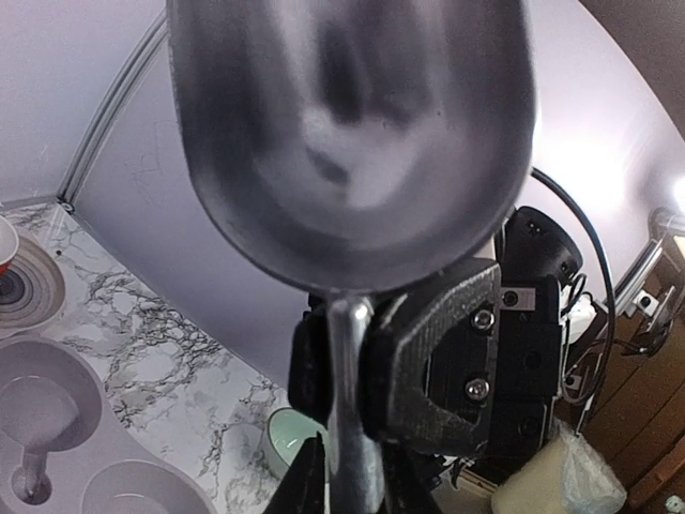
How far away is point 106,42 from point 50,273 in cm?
37.8

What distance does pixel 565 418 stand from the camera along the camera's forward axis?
25.58 inches

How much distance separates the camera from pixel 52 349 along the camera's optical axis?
27.7 centimetres

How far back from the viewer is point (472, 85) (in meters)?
0.061

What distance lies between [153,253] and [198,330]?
18.3cm

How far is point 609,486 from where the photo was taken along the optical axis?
19.19 inches

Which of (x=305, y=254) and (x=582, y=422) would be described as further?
(x=582, y=422)

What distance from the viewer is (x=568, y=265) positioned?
0.183m

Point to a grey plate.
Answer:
(32, 289)

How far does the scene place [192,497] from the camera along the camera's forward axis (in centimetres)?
27.1

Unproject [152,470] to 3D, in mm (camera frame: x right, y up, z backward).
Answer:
(-183, -192, -265)

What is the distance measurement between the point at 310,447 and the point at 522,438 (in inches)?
2.92

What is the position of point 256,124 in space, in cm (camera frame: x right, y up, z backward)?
(-1.7, 2.6, -6.2)

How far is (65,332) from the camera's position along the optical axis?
352 millimetres

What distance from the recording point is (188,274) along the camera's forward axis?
2.046ft

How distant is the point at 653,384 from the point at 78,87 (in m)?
3.439

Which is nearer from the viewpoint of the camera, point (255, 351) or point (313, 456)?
point (313, 456)

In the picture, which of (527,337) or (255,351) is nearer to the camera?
(527,337)
